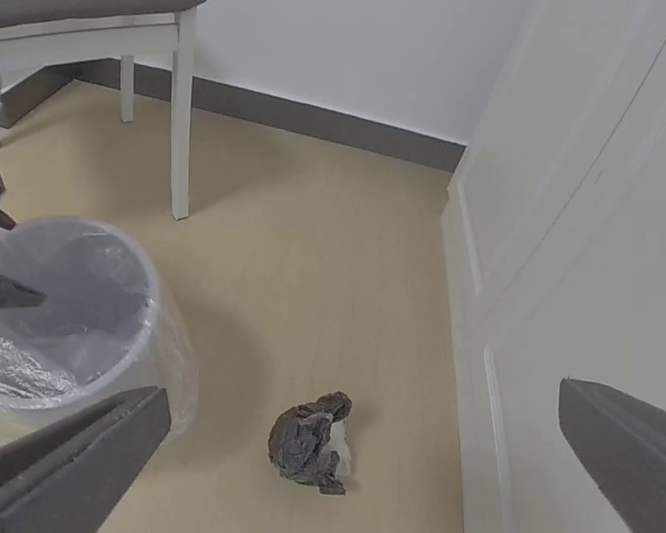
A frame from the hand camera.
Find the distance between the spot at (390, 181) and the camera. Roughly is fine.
105 centimeters
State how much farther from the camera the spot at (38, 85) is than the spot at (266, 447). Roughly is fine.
30 centimeters
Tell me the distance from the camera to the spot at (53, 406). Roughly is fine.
33 centimeters
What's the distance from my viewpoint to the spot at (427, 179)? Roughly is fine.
110 centimeters
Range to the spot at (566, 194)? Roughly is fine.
46 centimeters
